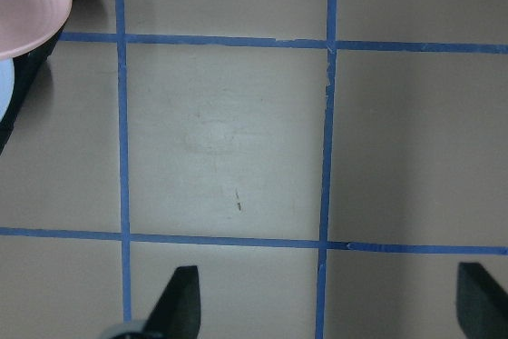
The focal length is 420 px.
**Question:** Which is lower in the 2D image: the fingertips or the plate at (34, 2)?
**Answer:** the fingertips

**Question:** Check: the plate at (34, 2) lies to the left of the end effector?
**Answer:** yep

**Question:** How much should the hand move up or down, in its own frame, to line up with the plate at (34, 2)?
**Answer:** 15.0 centimeters up

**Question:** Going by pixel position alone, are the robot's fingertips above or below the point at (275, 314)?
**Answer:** above

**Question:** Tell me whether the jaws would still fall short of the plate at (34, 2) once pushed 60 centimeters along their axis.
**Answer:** nope

